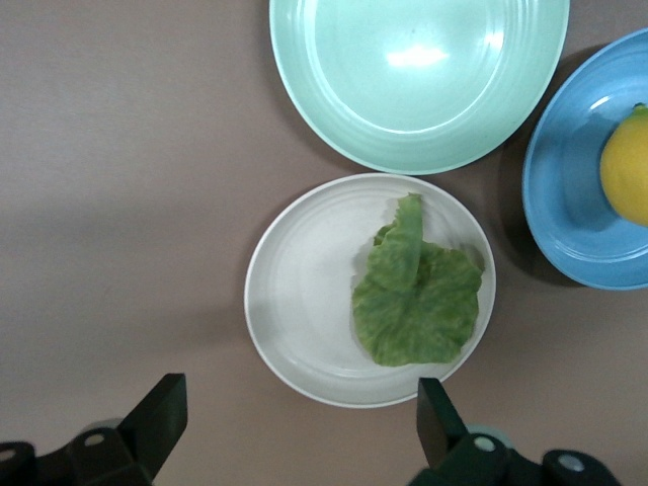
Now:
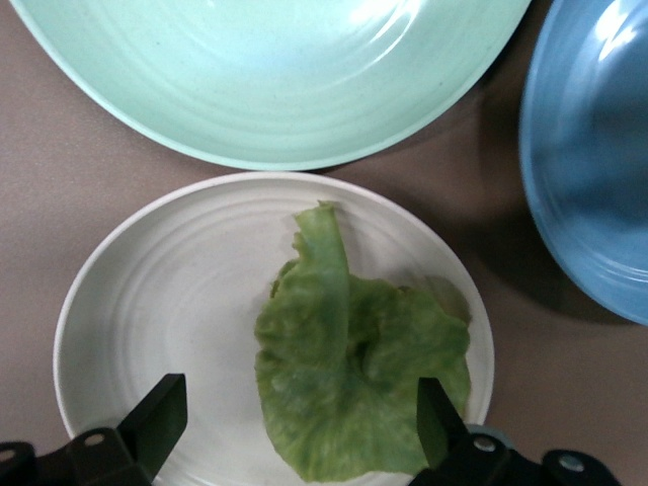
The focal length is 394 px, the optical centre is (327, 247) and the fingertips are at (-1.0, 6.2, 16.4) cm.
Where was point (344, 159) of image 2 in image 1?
[431, 172]
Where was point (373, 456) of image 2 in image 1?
[413, 353]
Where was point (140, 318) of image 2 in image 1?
[288, 252]
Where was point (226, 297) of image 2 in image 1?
[342, 243]
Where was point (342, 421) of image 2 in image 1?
[397, 330]
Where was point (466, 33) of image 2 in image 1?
[503, 112]
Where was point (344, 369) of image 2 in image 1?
[410, 292]
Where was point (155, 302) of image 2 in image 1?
[300, 242]
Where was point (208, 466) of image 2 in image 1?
[310, 351]
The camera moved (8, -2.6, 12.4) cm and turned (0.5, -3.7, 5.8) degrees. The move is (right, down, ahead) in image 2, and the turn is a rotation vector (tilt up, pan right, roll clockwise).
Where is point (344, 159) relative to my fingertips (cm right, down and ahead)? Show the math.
Match in image 1: (431, 172)
Lens distortion: small
With the camera's turn undone = (431, 172) rotated by (-0.5, 3.7, -5.8) degrees = (450, 163)
Parallax in x = 450 - 344 = 106 px
Pixels from centre = 450 - 327 = 123 px
Depth = (focal length * move right - pixels from centre * move ahead) / parallax = (394 * 8 - 123 * 12.4) / 106 = (3152 - 1525.2) / 106 = 1626.8 / 106 = 15.3 cm
Right of the camera = (x - centre x) * depth / focal length = (344 - 327) * 15.3 / 394 = 0.7 cm
Down from the camera = (y - centre y) * depth / focal length = (159 - 247) * 15.3 / 394 = -3.4 cm
Offset = (right, down, depth) - fingertips = (0.7, -3.4, 15.3) - (-1.0, 6.2, 16.4) = (1.7, -9.6, -1.1) cm
If I closed now, would that point be between the fingertips? no
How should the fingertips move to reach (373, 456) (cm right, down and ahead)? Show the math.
Match in image 1: (413, 353)
Lens distortion: small
With the camera's turn undone = (413, 353) rotated by (-0.5, 3.7, -5.8) degrees = (451, 348)
Parallax in y = 348 - 456 = -108 px
Pixels from centre = 348 - 247 = 101 px
Depth = (focal length * move down - pixels from centre * move ahead) / parallax = (394 * (-2.6) - 101 * 12.4) / (-108) = (-1024.4 - 1252.4) / (-108) = -2276.8 / (-108) = 21.1 cm
Right of the camera = (x - centre x) * depth / focal length = (373 - 327) * 21.1 / 394 = 2.5 cm
Down from the camera = (y - centre y) * depth / focal length = (456 - 247) * 21.1 / 394 = 11.2 cm
Offset = (right, down, depth) - fingertips = (2.5, 11.2, 21.1) - (-1.0, 6.2, 16.4) = (3.5, 5.0, 4.7) cm
If I closed now, would that point be between the fingertips? no
